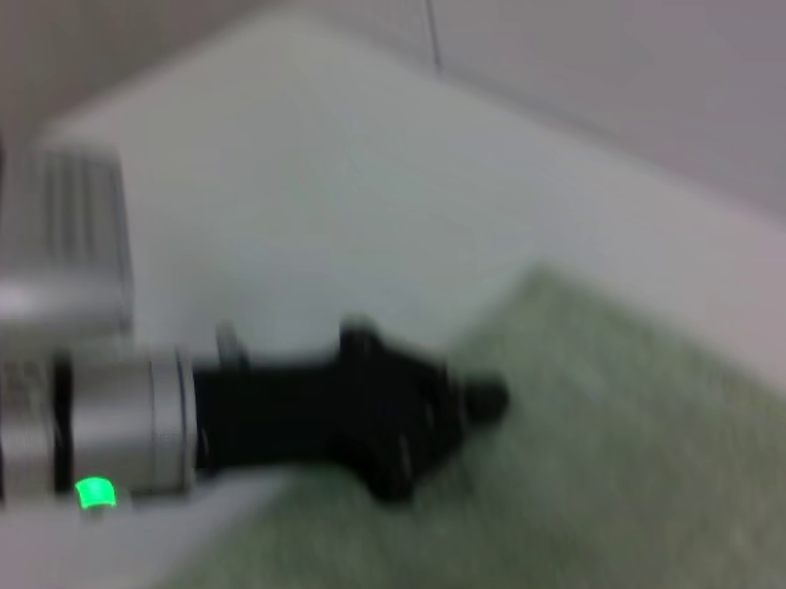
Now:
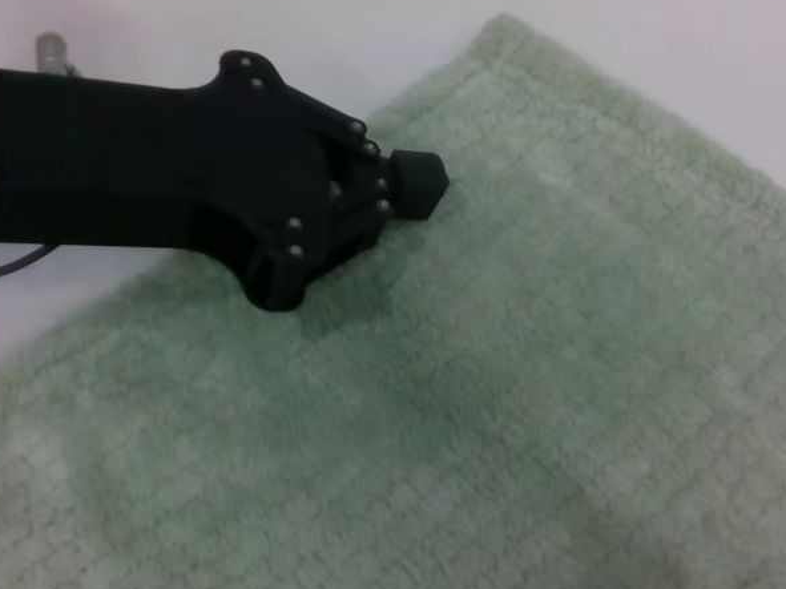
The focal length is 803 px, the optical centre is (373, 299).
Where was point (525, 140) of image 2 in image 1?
[567, 356]
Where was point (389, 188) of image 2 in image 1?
[469, 405]
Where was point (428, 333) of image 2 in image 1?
[509, 514]
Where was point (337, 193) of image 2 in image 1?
[431, 416]
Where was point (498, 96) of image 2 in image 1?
[542, 323]
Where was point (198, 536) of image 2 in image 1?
out of view
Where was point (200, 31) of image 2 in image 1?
[314, 288]
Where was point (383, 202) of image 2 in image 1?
[466, 418]
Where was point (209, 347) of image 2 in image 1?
[345, 535]
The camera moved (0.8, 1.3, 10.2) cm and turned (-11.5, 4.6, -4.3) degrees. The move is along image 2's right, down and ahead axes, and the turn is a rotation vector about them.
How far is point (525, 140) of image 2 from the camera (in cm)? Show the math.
Same point in image 1: (567, 356)
Lens distortion: small
With the camera's turn undone = (567, 356) rotated by (11.5, -4.6, 4.3) degrees = (502, 206)
Disparity in y = 206 - 140 = 66 px
Pixels from centre = 206 - 299 = -93 px
Depth = (focal length × move down - pixels from centre × move ahead) / disparity = (803 × 1.3 - (-93) × 10.2) / 66 = (1043.9 - (-948.6)) / 66 = 1992.5 / 66 = 30.2 cm
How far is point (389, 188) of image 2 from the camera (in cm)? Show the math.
Same point in image 1: (469, 405)
Lens distortion: small
With the camera's turn undone = (469, 405) rotated by (11.5, -4.6, 4.3) degrees = (401, 247)
Disparity in y = 247 - 188 = 59 px
Pixels from centre = 247 - 299 = -52 px
Depth = (focal length × move down - pixels from centre × move ahead) / disparity = (803 × 1.3 - (-52) × 10.2) / 59 = (1043.9 - (-530.4)) / 59 = 1574.3 / 59 = 26.7 cm
